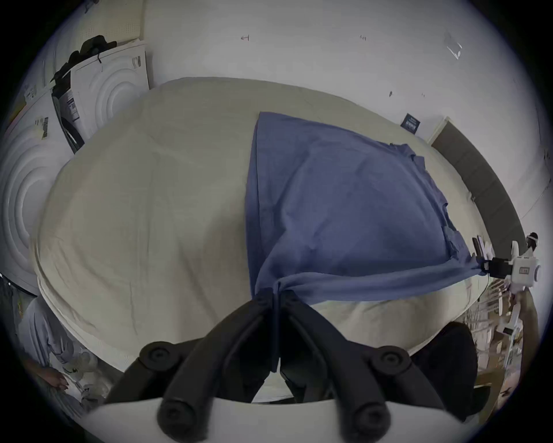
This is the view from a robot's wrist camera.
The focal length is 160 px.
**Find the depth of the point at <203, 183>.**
232 mm

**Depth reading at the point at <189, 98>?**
422 mm

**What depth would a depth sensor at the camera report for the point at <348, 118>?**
521 mm

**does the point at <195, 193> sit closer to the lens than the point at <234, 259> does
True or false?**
false

